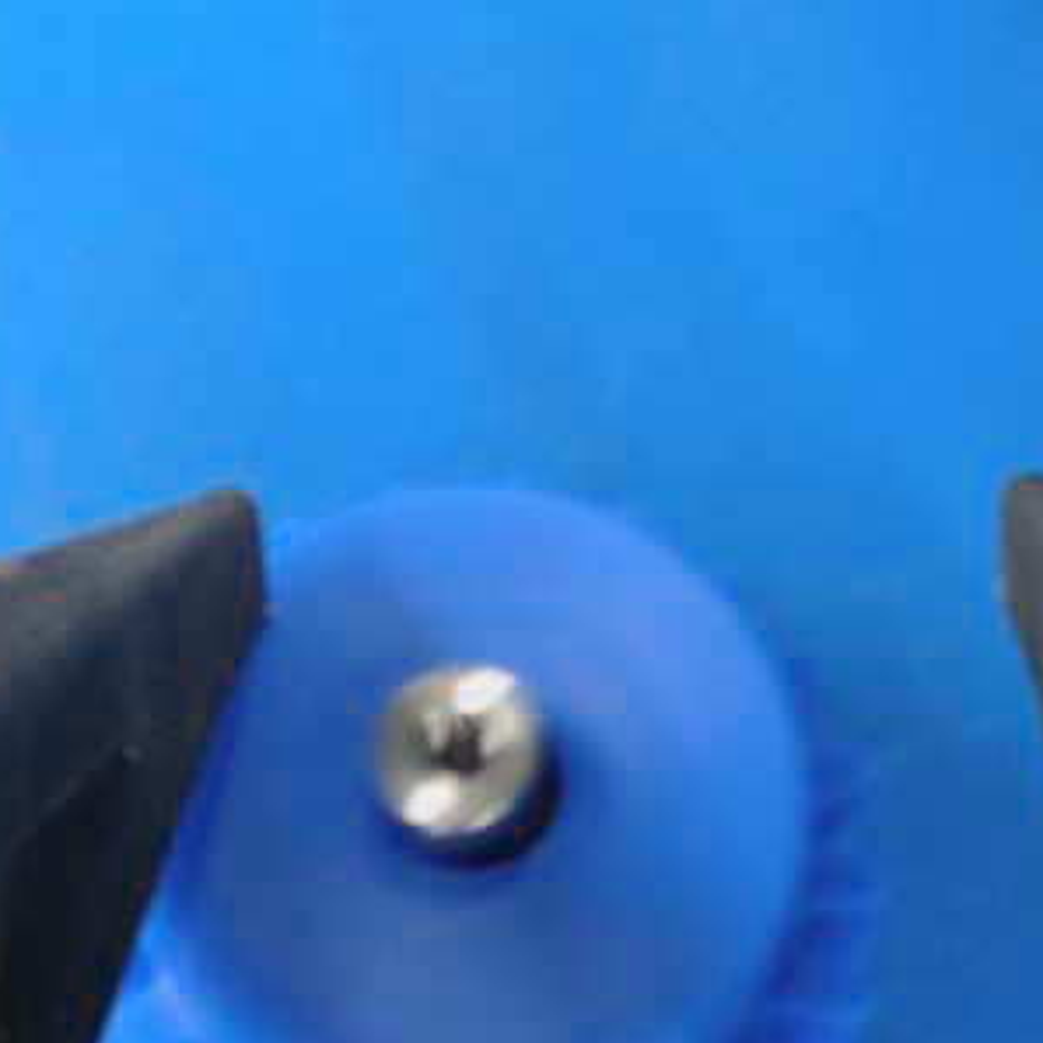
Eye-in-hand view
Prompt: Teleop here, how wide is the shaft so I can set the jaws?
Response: 0.5 inches.

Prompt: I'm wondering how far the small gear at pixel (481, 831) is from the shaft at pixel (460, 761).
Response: 0.2 inches.

